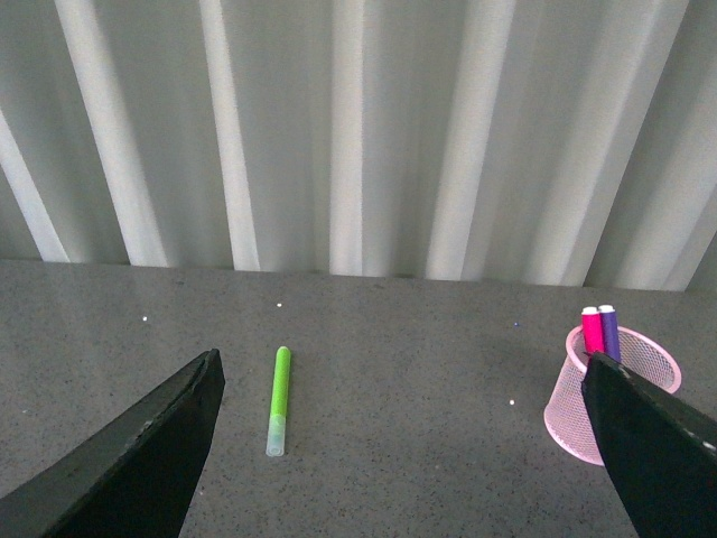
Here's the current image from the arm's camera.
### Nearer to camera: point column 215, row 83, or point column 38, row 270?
Point column 215, row 83 is nearer.

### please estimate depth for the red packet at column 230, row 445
I can't spot any red packet.

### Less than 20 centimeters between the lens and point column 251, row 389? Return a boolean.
false

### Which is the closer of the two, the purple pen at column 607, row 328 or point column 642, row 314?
The purple pen at column 607, row 328 is in front.

